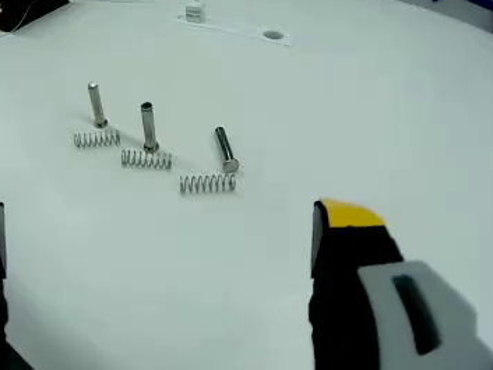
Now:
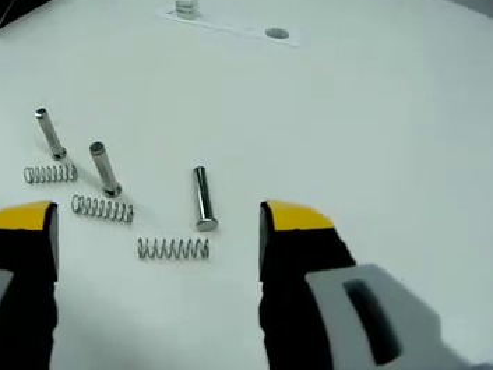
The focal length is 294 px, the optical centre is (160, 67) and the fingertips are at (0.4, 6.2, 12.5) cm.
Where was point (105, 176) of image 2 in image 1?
[148, 134]
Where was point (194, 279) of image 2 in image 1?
[225, 206]
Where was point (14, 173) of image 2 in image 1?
[64, 140]
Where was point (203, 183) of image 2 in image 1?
[223, 138]
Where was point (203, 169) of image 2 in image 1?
[222, 129]
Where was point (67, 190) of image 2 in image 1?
[112, 150]
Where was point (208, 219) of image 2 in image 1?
[232, 161]
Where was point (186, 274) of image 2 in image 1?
[218, 203]
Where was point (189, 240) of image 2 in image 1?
[219, 176]
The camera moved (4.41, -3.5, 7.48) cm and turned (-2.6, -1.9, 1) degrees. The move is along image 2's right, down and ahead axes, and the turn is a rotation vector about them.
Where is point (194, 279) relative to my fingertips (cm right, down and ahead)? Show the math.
Match in image 1: (225, 206)
Lens distortion: too large to triangulate
Depth ≈ 16.4 cm
Right of the camera ≈ 2.4 cm
Down from the camera ≈ 14.7 cm
From the fingertips = (right, down, depth) - fingertips = (2.4, 14.7, 16.4) - (0.4, 6.2, 12.5) = (2.0, 8.5, 3.9) cm
Between the fingers? no
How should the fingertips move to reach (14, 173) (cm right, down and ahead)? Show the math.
Match in image 1: (64, 140)
Lens distortion: too large to triangulate
Depth ≈ 25.9 cm
Right of the camera ≈ -14.8 cm
Down from the camera ≈ 10.8 cm
From the fingertips = (right, down, depth) - fingertips = (-14.8, 10.8, 25.9) - (0.4, 6.2, 12.5) = (-15.2, 4.6, 13.4) cm
Between the fingers? no
